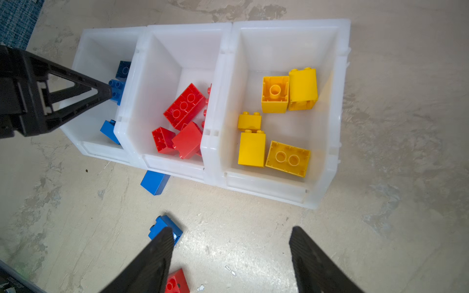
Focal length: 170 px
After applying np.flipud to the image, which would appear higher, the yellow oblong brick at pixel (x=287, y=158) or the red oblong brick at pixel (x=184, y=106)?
the yellow oblong brick
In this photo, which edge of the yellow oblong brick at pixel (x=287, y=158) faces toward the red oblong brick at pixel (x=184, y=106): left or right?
left
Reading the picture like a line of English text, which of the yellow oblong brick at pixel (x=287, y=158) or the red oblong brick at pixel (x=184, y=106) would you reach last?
the yellow oblong brick
